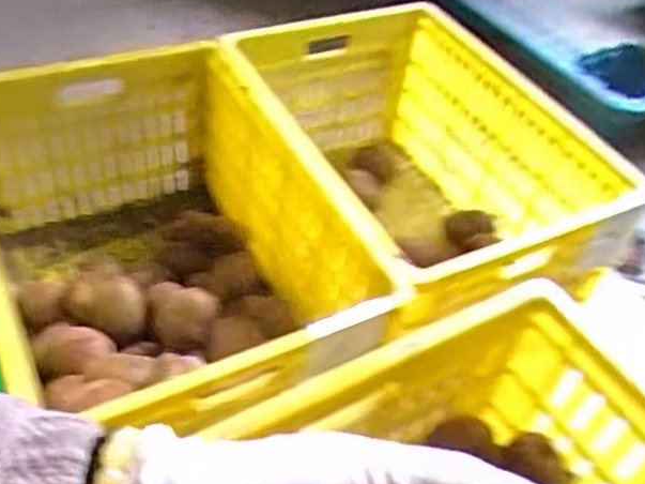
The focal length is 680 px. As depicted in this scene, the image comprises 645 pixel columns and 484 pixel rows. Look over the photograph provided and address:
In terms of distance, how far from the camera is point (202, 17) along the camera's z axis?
1.78 m

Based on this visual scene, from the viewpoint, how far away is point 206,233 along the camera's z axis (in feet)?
3.18

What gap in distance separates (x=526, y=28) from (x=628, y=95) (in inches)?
9.76

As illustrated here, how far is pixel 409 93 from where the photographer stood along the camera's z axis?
47.03 inches

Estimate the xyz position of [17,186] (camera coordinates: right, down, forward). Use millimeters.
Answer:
(-418, -76, 930)

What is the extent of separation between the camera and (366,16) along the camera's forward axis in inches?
44.36

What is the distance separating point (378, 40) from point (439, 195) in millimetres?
281

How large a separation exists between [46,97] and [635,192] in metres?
0.71

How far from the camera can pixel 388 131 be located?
3.989ft

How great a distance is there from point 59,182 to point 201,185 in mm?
202

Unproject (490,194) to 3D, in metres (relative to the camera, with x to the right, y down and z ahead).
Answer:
(0.262, -0.074, 1.052)

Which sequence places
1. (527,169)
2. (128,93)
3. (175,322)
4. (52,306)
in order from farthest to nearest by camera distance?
1. (527,169)
2. (128,93)
3. (52,306)
4. (175,322)

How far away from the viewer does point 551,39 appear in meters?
1.38

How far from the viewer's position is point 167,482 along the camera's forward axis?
224 mm

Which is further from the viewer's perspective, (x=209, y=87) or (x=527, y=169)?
(x=527, y=169)

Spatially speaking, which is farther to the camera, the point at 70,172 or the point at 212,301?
the point at 70,172

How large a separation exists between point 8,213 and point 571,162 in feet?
2.49

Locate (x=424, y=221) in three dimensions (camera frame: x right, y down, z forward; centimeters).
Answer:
(16.3, -3.4, 108.6)

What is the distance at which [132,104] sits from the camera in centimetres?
87.7

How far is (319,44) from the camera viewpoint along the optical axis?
1081mm

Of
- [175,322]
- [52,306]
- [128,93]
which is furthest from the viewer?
[128,93]

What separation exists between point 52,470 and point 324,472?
8.9 cm

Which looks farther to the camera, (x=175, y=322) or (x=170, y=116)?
(x=170, y=116)
